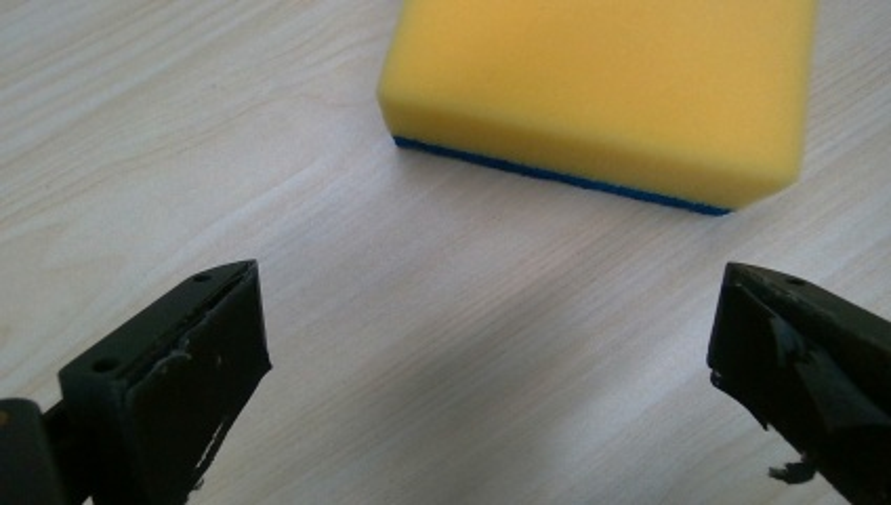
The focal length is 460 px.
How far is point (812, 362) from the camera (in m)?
0.068
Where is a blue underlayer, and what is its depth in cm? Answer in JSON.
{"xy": [412, 144], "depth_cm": 14.8}
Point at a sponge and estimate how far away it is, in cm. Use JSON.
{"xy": [627, 97], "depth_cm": 11.9}
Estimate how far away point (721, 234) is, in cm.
14.7
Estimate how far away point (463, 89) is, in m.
0.119
